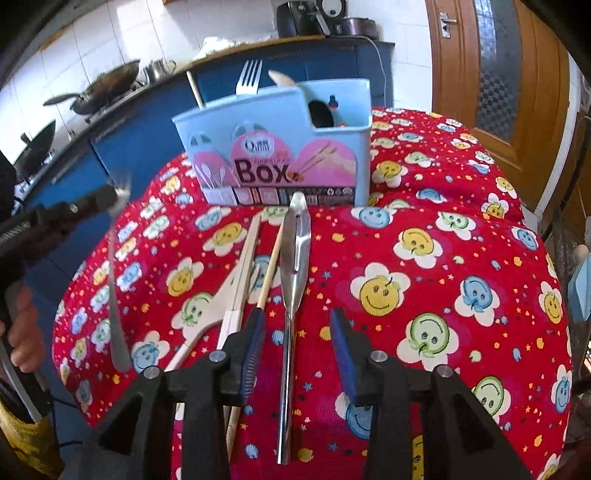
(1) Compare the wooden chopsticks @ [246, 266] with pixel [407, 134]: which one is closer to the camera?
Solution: The wooden chopsticks @ [246, 266].
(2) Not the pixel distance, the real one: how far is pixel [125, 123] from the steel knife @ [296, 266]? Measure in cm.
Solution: About 70.5 cm.
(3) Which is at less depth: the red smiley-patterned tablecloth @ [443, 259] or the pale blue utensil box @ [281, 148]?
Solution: The red smiley-patterned tablecloth.
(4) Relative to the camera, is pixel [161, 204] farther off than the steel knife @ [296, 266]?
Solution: Yes.
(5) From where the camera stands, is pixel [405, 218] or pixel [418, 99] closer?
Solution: Pixel [405, 218].
